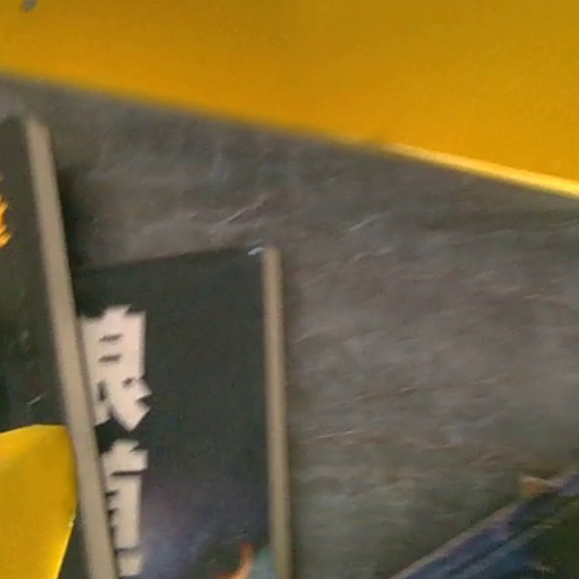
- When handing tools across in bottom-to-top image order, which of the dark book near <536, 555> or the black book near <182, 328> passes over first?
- the dark book
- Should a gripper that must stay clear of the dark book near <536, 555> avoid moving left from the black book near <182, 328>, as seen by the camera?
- no
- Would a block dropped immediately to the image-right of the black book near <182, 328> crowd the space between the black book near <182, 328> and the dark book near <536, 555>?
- yes
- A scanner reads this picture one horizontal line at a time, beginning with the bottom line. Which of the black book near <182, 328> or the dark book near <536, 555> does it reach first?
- the dark book
